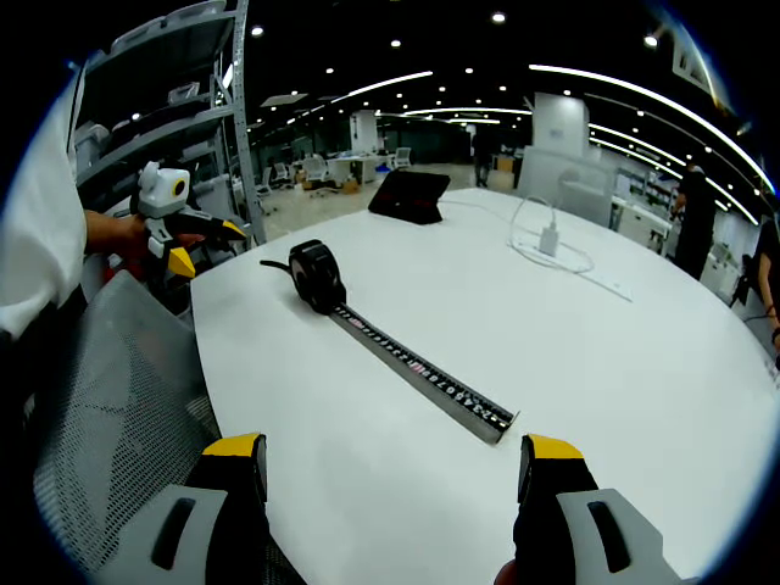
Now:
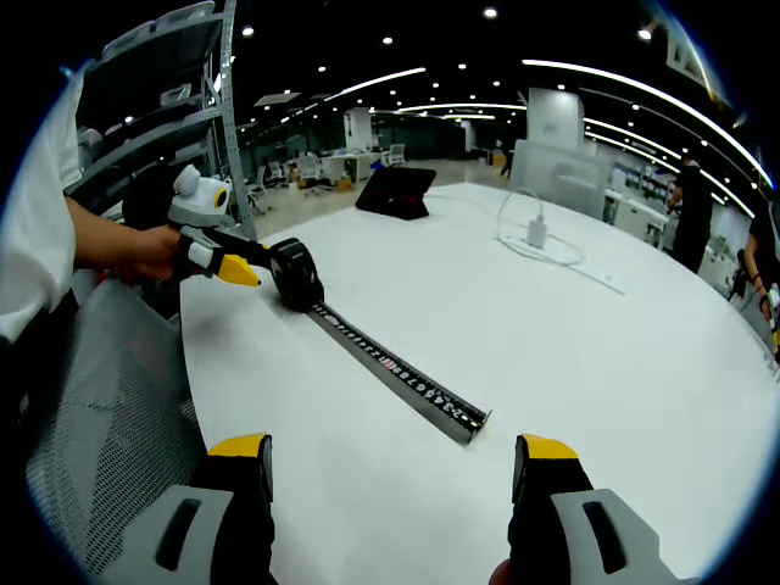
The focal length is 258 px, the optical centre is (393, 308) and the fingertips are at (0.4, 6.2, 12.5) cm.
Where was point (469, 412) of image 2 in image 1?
[498, 413]
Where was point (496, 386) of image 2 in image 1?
[519, 389]
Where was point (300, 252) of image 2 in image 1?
[324, 254]
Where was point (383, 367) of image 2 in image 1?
[411, 370]
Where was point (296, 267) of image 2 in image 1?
[320, 269]
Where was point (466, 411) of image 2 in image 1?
[494, 412]
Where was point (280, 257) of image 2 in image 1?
[304, 259]
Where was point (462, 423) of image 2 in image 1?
[492, 424]
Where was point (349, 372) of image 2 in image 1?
[372, 374]
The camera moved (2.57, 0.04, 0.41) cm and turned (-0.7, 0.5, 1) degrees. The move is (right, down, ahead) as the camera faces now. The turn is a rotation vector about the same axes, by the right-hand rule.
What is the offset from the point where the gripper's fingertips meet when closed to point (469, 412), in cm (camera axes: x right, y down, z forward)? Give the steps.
Same point in image 1: (498, 413)
Lens distortion: too large to triangulate
Depth ≈ 18.7 cm
Right of the camera ≈ 6.1 cm
Down from the camera ≈ 8.3 cm
Offset = (right, down, depth) − fingertips = (6.1, 8.3, 18.7) − (0.4, 6.2, 12.5) = (5.7, 2.1, 6.2) cm
Is that point where the fingertips would close? no
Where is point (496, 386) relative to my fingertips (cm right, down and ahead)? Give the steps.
Same point in image 1: (519, 389)
Lens distortion: too large to triangulate
Depth ≈ 21.8 cm
Right of the camera ≈ 9.5 cm
Down from the camera ≈ 7.3 cm
Offset = (right, down, depth) − fingertips = (9.5, 7.3, 21.8) − (0.4, 6.2, 12.5) = (9.1, 1.1, 9.3) cm
Is that point where the fingertips would close? no
